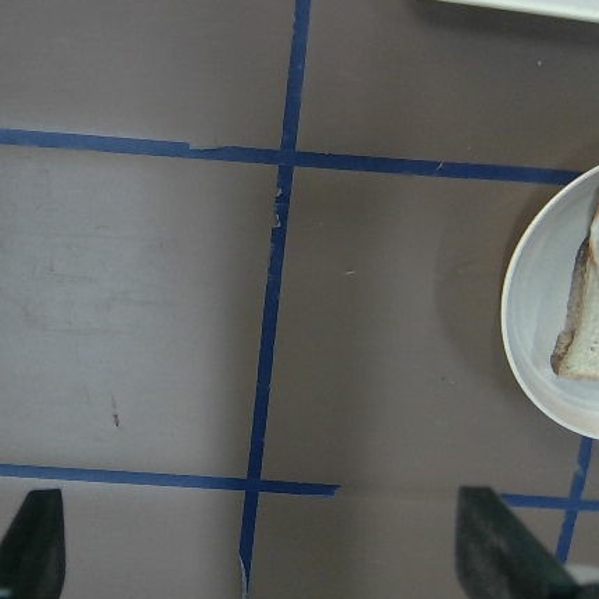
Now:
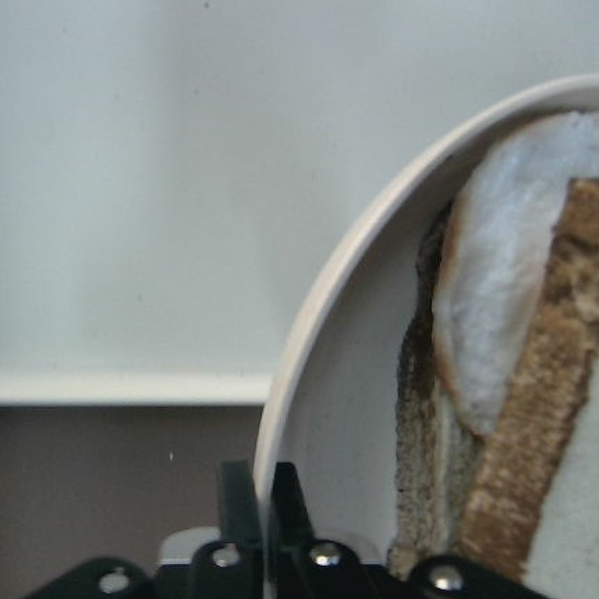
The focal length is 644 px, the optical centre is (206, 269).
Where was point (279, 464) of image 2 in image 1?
on the gripper
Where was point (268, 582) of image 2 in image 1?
on the gripper
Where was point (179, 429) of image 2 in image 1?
[543, 52]
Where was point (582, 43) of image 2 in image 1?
out of view
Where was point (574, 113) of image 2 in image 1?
out of view
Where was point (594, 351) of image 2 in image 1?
out of view
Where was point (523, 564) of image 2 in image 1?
out of view
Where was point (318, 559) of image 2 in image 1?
on the gripper
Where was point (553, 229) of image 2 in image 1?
out of view
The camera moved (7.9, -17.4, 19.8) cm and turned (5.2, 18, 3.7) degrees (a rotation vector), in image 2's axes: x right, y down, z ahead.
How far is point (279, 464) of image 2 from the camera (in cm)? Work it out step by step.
Same point in image 1: it moves with the camera, so can't triangulate
Depth ~ 15.7 cm
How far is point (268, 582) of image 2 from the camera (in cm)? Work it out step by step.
Same point in image 1: it moves with the camera, so can't triangulate
Depth ~ 12.9 cm
